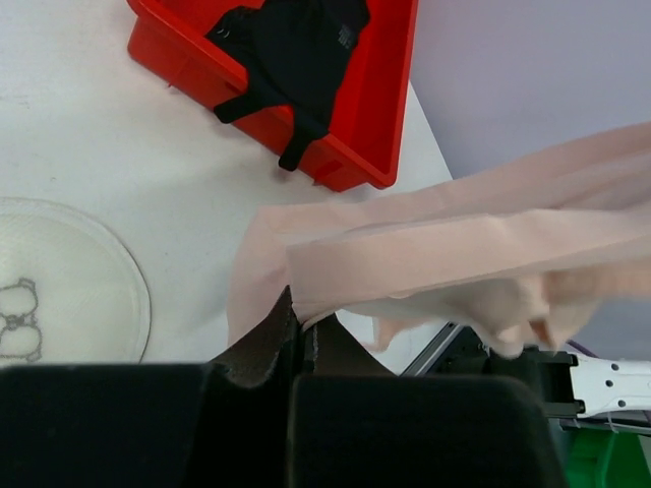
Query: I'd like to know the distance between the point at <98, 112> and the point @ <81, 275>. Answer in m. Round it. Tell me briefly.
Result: Looks like 0.13 m.
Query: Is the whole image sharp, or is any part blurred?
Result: Partly blurred, mostly the fabric at the right
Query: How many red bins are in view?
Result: There is one red bin.
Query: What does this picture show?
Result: A dark gripper holds a pale pink piece of fabric over a white table, with a red bin holding a black cloth item, a round white mesh item at the left, and part of a robot arm and a green container at the lower right.
